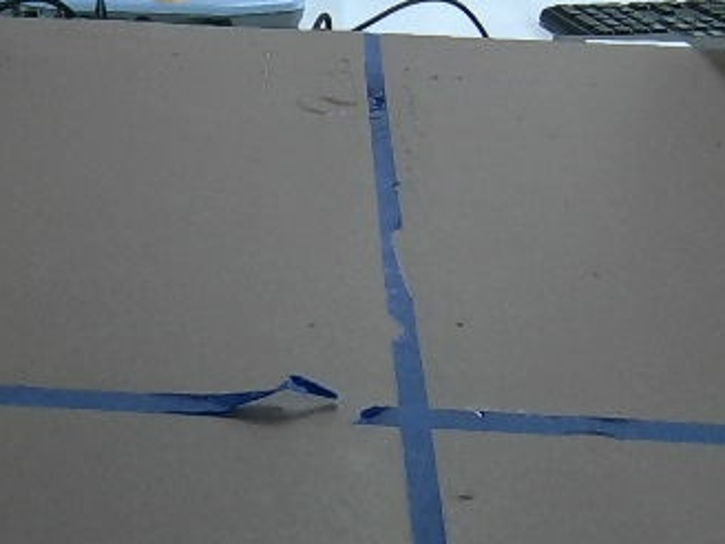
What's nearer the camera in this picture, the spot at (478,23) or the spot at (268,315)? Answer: the spot at (268,315)
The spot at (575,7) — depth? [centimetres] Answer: 108.0 cm
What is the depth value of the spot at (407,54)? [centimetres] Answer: 64.8 cm
